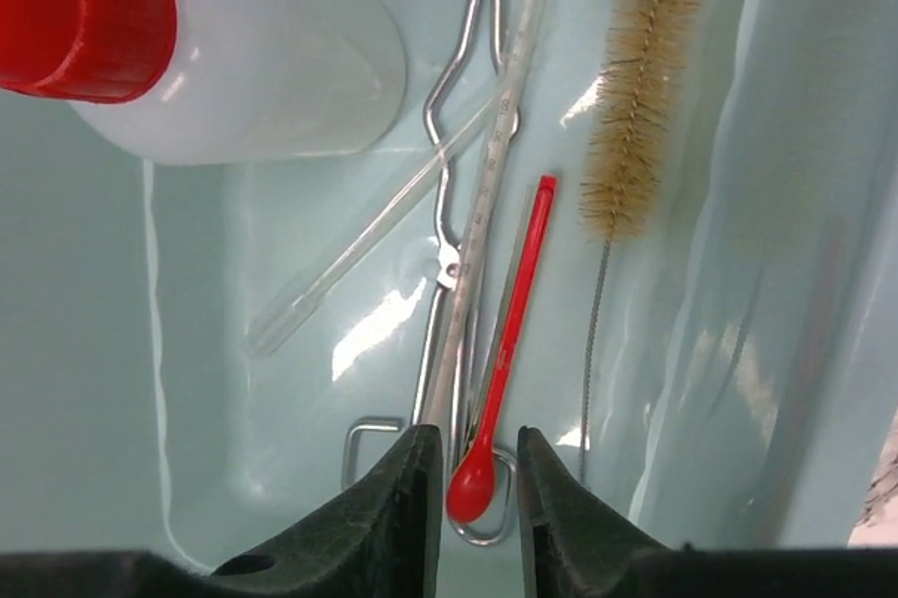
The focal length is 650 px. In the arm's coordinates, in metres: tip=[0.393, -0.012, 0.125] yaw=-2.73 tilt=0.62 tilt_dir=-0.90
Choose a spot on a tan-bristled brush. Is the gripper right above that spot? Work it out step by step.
Tan-bristled brush: pixel (609, 215)
Spot straight below the gripper: (537, 334)
Gap right in the image ≈ 0.026 m
Gap up in the image ≈ 0.045 m
Image right, in the arm's axes = (cos(yaw), sin(yaw)) = (cos(-2.73), sin(-2.73)) = (-0.916, -0.400)
Image up, in the arm's axes = (-sin(yaw), cos(yaw)) = (0.400, -0.916)
Move = gap right × image right + gap up × image up = 0.026 × (-0.916, -0.400) + 0.045 × (0.400, -0.916) = (-0.006, -0.052) m
New position = tip + move = (0.393, -0.012) + (-0.006, -0.052) = (0.387, -0.064) m
Length of the move = √((-0.006)² + (-0.052)²) = 0.052 m
Lined up (within 0.02 m)? 0.052 ≥ 0.02, so no
